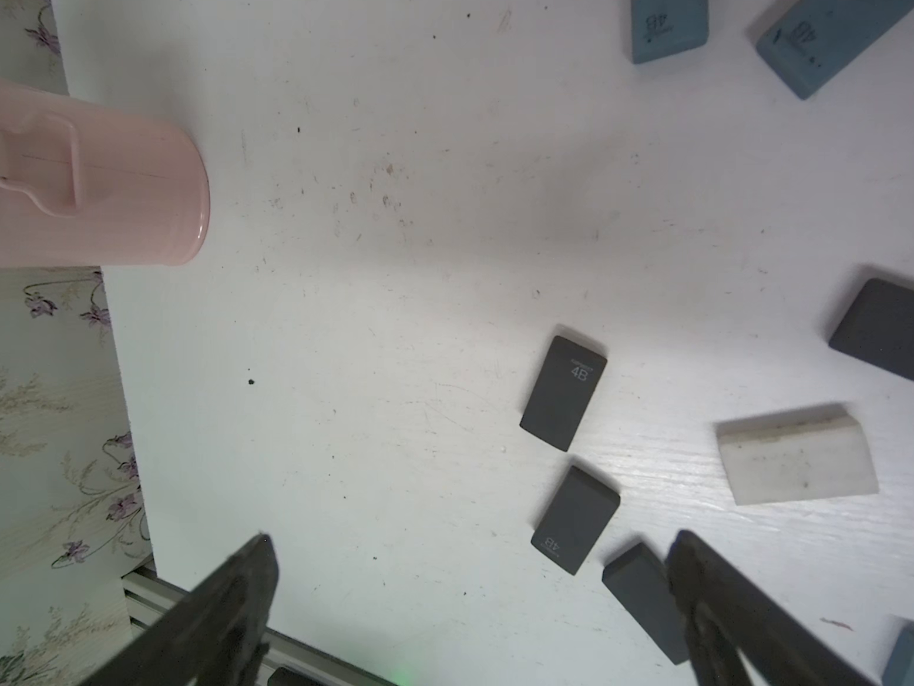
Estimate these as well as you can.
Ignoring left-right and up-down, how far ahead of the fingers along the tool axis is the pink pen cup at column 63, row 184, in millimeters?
Roughly 142 millimeters ahead of the tips.
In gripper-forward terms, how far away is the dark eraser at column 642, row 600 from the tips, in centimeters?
Approximately 4.5 centimeters.
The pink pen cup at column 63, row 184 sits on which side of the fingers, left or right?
For the pink pen cup at column 63, row 184, it's left.
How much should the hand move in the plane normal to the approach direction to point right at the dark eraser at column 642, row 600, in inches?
To line the gripper up with the dark eraser at column 642, row 600 in its own frame, it should move 3.0 inches to the right and 3.7 inches down.
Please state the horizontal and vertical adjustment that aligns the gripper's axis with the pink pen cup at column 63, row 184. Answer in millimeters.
The gripper should go 202 millimeters to the left and 60 millimeters up.
